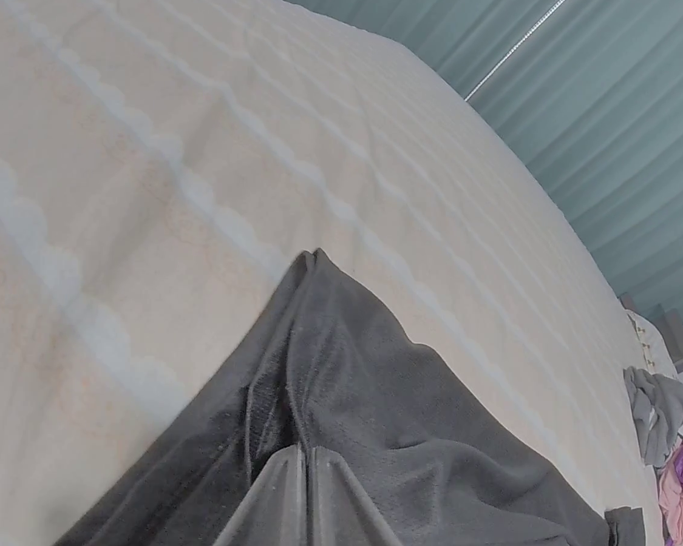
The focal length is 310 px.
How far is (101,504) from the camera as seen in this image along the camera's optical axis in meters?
0.061

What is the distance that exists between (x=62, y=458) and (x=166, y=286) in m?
0.072

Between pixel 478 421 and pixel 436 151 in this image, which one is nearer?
pixel 478 421

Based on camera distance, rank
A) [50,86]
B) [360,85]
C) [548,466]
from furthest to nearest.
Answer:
[360,85], [548,466], [50,86]

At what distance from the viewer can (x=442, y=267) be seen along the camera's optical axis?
247mm

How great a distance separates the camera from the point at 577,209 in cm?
135.6

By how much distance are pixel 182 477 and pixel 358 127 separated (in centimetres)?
31.3

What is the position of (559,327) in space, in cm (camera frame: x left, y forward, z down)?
(-28.5, 36.4, 6.7)

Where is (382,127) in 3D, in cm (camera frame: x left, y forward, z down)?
(-4.9, 34.3, -16.6)

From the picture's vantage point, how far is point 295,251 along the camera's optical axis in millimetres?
162

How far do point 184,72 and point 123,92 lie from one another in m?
0.061

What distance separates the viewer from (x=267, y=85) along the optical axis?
24.7cm

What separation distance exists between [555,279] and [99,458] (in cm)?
59.0

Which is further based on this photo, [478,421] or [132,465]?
[478,421]

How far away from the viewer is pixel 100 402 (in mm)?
78

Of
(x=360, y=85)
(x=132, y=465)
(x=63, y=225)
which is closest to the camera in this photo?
(x=132, y=465)

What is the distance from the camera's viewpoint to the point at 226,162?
6.56 inches

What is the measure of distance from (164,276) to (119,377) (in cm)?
4.4

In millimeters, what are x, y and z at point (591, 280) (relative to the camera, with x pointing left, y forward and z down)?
(-712, 773, 11)

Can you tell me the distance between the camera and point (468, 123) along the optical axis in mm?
780

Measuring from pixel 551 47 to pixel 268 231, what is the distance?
166.6 cm

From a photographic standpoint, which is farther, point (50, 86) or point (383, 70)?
point (383, 70)

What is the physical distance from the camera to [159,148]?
0.141 meters
